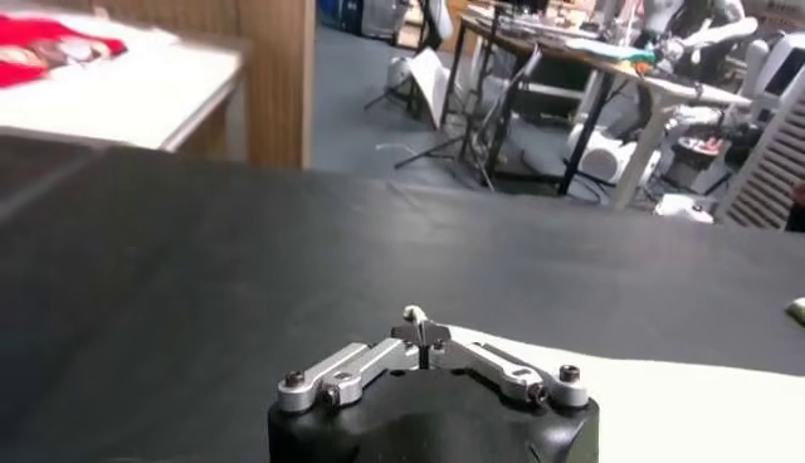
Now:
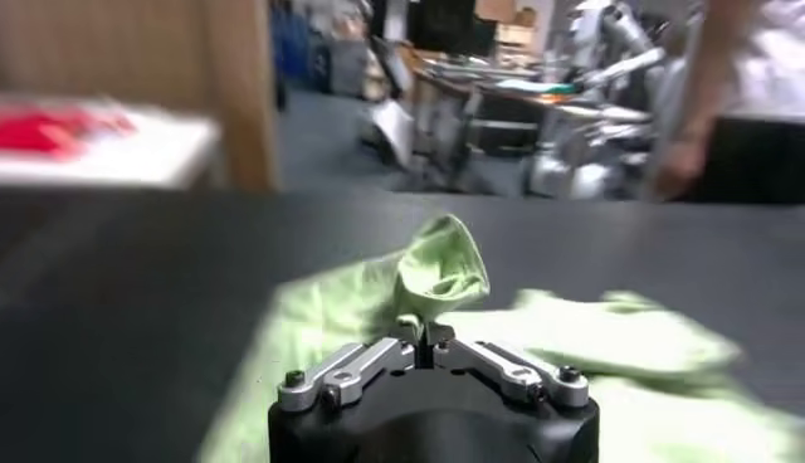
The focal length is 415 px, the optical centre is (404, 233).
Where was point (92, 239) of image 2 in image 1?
[11, 250]
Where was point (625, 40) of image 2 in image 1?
[716, 5]
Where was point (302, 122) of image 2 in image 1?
[328, 64]
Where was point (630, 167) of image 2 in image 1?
[690, 153]
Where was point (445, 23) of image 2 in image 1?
out of view
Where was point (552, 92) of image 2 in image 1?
[634, 59]
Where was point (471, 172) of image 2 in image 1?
[510, 141]
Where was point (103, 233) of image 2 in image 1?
[36, 237]
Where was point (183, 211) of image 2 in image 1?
[181, 201]
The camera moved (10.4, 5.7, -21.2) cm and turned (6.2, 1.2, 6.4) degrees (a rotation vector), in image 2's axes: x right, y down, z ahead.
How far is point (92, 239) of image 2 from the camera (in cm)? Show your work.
Same point in image 1: (11, 250)
Lens distortion: small
With the camera's turn undone = (11, 250) rotated by (-6.2, -1.2, -6.4) degrees = (-5, 342)
Disparity in y = 342 - 239 = 103 px
Pixels from centre = 342 - 233 = 109 px
Depth = (focal length * move down - pixels from centre * move ahead) / disparity = (415 * 5.7 - 109 * (-21.2)) / 103 = (2365.5 - (-2310.8)) / 103 = 4676.3 / 103 = 45.4 cm
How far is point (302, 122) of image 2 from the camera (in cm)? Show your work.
Same point in image 1: (328, 64)
Lens distortion: small
With the camera's turn undone = (328, 64) rotated by (-6.2, -1.2, -6.4) degrees = (307, 123)
Disparity in x = 307 - 302 = 5 px, too small to triangulate
Estimated depth: about 451.4 cm
